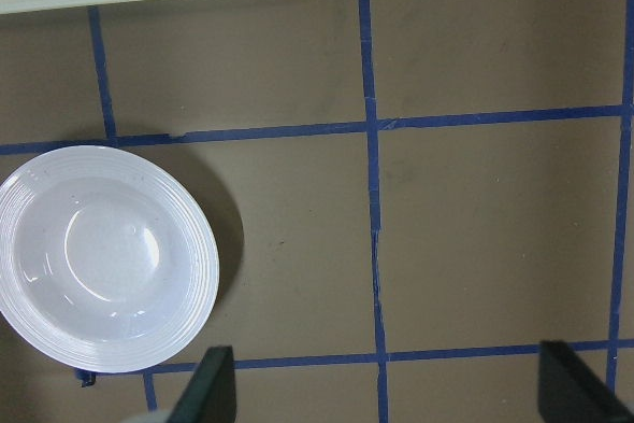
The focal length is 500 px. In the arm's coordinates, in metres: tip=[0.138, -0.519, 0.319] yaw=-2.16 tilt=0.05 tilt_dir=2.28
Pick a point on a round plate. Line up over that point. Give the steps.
Round plate: at (111, 270)
Going straight down, the gripper lands at: (364, 187)
Gap right in the image ≈ -0.249 m
Gap up in the image ≈ -0.080 m
Image right, in the arm's axes = (cos(yaw), sin(yaw)) = (cos(-2.16), sin(-2.16)) = (-0.556, -0.831)
Image up, in the arm's axes = (-sin(yaw), cos(yaw)) = (0.831, -0.556)
Move = gap right × image right + gap up × image up = -0.249 × (-0.556, -0.831) + (-0.080) × (0.831, -0.556) = (0.072, 0.251) m
New position = tip + move = (0.138, -0.519) + (0.072, 0.251) = (0.210, -0.268) m
Length of the move = √(0.072² + 0.251²) = 0.261 m
Lined up already (within 0.02 m)? 0.261 ≥ 0.02, so no
